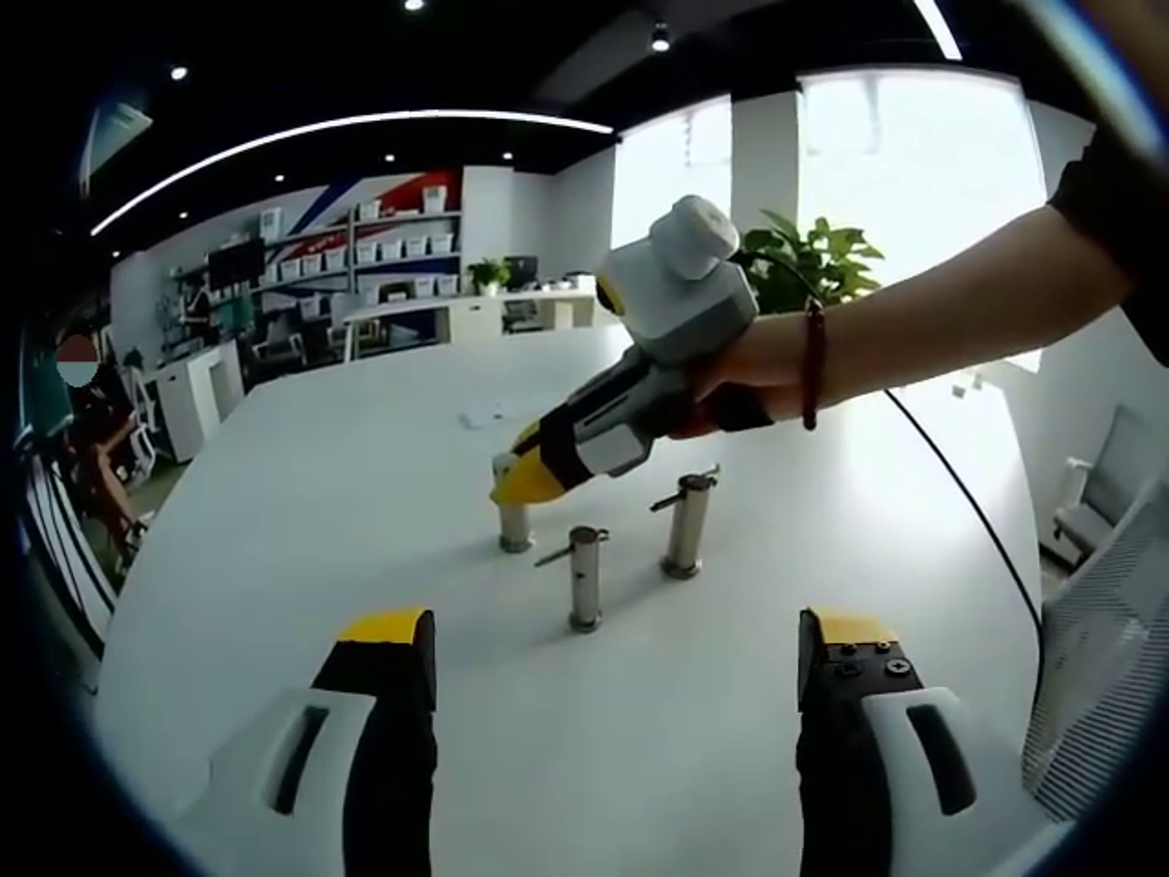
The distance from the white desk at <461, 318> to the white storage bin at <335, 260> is 295.0 centimetres.
